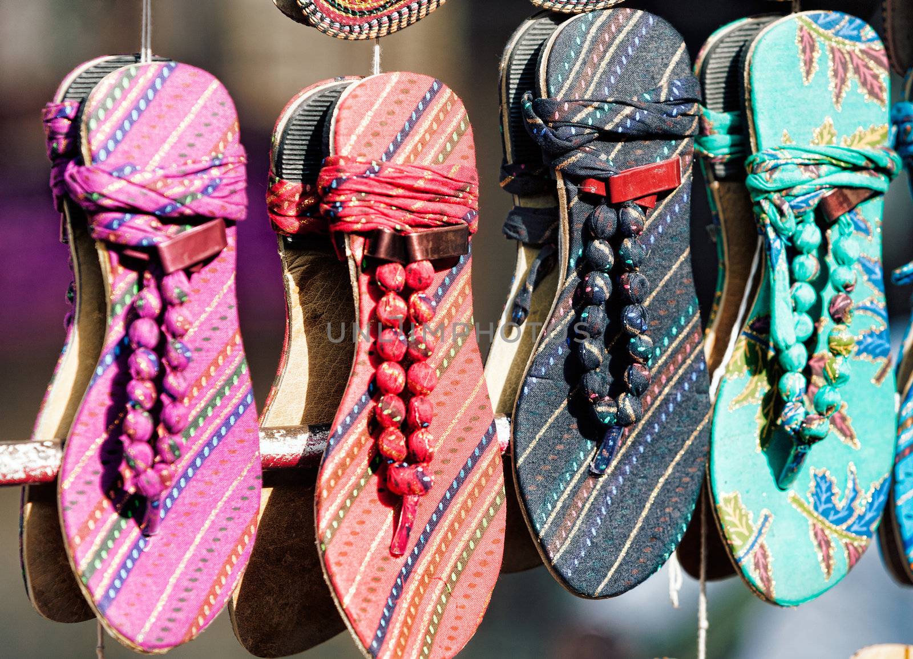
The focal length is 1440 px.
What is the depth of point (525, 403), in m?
0.59
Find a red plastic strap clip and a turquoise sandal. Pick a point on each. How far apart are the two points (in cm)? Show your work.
Red plastic strap clip: at (637, 183), depth ~ 59.5 cm
Turquoise sandal: at (811, 313), depth ~ 64.1 cm
Difference across the image ~ 9.8 cm
Depth difference = 64.1 - 59.5 = 4.6 cm
Distance = sqrt(difference across the image**2 + depth difference**2) = sqrt(9.8**2 + 4.6**2) = 10.8 cm
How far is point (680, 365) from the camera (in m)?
0.62
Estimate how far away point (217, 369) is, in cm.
55.2
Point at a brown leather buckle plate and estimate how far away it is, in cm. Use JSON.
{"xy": [188, 247], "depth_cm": 53.2}
